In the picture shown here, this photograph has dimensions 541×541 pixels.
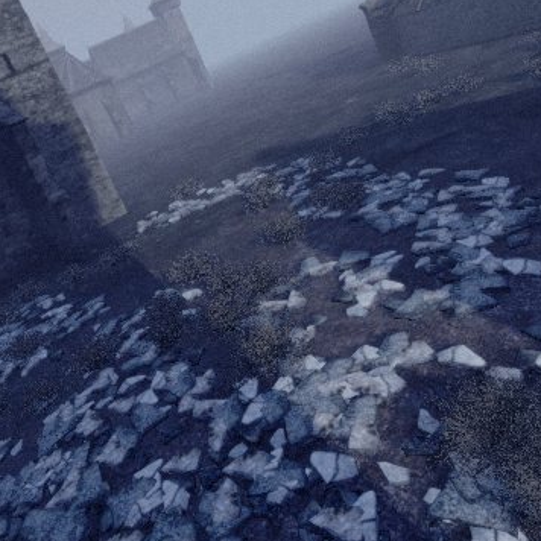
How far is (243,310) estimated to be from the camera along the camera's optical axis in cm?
805

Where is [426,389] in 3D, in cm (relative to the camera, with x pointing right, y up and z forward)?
(158, -119, 578)

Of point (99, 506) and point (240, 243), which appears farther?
point (240, 243)

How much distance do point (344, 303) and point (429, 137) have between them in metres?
6.93

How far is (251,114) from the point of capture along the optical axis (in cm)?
2879

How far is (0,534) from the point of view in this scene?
19.6 ft

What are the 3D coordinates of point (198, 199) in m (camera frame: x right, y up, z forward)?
(-2.45, 2.41, 15.97)

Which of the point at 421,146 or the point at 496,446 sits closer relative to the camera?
the point at 496,446

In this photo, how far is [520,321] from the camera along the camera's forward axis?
242 inches

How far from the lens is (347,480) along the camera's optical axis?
5131 millimetres

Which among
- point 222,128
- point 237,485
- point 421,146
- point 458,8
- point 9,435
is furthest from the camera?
point 222,128

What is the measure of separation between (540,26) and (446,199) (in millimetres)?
13876

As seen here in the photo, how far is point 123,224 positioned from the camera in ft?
56.8

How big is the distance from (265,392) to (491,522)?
287cm

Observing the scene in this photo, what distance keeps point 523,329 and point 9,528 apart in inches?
251

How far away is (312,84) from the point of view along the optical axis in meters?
29.7

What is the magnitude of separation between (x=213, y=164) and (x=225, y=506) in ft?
54.3

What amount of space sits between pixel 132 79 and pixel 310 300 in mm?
68995

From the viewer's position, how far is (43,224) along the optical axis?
14.7 meters

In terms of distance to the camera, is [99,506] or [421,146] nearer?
[99,506]

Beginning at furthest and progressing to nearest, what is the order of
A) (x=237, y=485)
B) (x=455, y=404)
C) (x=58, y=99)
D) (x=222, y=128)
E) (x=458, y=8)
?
(x=222, y=128)
(x=458, y=8)
(x=58, y=99)
(x=237, y=485)
(x=455, y=404)

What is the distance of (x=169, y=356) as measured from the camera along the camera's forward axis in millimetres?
8091

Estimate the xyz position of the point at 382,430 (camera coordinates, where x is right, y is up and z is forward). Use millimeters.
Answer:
(1064, -1549, 5518)
